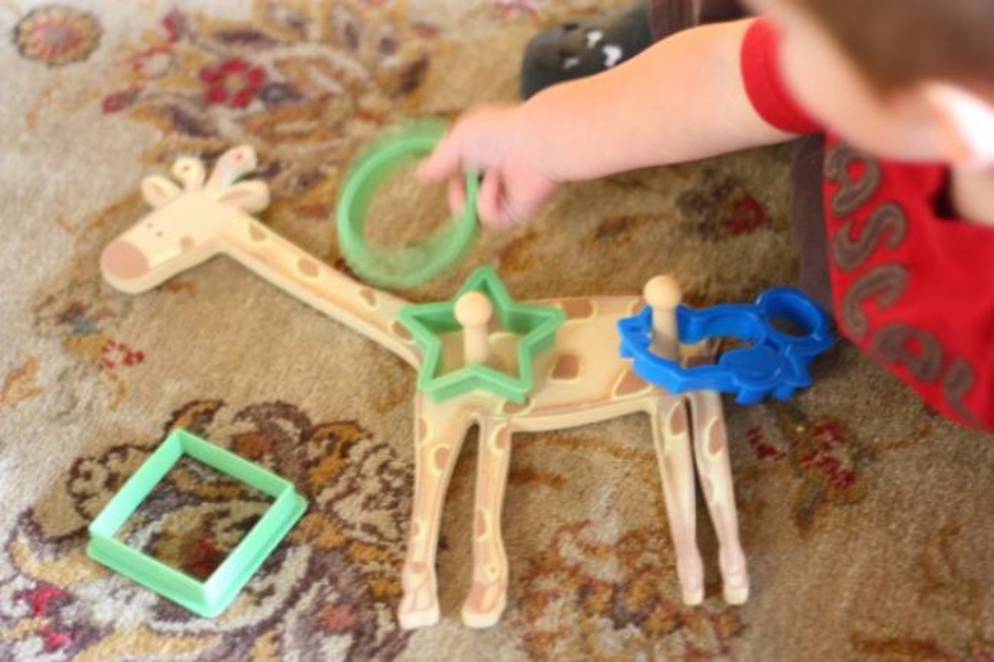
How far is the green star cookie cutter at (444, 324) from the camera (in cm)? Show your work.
Edge pixels: (397, 316), (566, 316)
Physical size across the view ≈ 12.0 cm
Size in pixels = 566 − 397 = 169 px
Focal length ≈ 1210 px
Distance = focal length × physical size ÷ size in pixels = 1210 × 12.0 ÷ 169 = 85.9 cm
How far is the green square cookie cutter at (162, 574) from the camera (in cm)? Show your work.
Edge pixels: (244, 458), (142, 585)
Physical size across the view ≈ 10.9 cm
Size in pixels = √((244 − 142)² + (585 − 458)²) = 163 px
Distance = focal length × physical size ÷ size in pixels = 1210 × 10.9 ÷ 163 = 80.9 cm
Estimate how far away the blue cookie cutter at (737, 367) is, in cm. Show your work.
Edge pixels: (623, 357), (831, 325)
Physical size across the view ≈ 14.8 cm
Size in pixels = √((831 − 623)² + (357 − 325)²) = 210 px
Distance = focal length × physical size ÷ size in pixels = 1210 × 14.8 ÷ 210 = 85.3 cm
